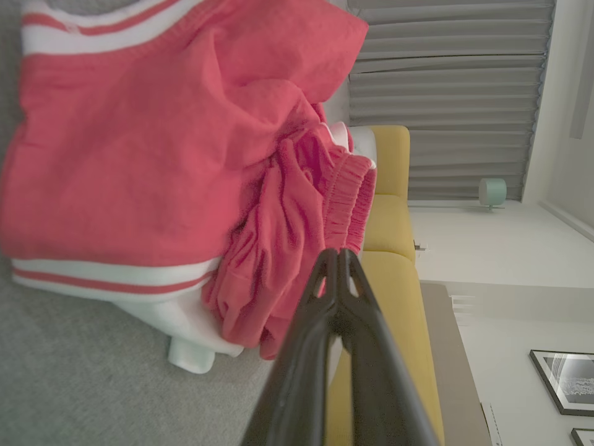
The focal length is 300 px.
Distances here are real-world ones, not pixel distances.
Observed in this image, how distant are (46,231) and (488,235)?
119.82 inches

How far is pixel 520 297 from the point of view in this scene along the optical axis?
5.853 feet

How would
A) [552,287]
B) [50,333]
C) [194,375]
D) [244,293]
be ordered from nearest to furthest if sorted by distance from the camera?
[50,333]
[244,293]
[194,375]
[552,287]

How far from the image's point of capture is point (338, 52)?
0.18 metres

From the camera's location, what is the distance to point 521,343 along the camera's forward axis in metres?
1.63

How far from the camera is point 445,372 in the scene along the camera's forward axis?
1243 mm

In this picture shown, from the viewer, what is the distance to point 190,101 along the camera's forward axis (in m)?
0.12

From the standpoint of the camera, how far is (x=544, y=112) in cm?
293.2

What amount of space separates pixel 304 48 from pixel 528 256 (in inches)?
104.33

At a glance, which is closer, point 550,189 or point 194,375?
point 194,375

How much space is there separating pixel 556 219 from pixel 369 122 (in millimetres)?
2288

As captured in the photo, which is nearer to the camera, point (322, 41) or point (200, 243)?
point (200, 243)

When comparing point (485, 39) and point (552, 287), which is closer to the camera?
point (552, 287)

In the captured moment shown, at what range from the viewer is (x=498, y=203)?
299.5 cm

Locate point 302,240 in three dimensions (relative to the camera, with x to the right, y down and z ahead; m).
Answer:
(0.003, 0.009, 0.159)

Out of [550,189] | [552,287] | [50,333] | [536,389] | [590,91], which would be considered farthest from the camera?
[550,189]

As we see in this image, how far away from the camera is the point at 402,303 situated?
1.26 m

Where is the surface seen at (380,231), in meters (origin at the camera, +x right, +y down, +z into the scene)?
(0.561, 0.056, 1.983)

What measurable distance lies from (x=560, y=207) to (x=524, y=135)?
897 mm

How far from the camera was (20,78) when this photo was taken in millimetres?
101

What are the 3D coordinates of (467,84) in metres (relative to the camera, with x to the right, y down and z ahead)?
(1.871, -1.534, 3.139)

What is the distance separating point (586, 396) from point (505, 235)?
1550 mm

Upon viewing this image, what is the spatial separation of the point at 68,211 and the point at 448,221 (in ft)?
10.78
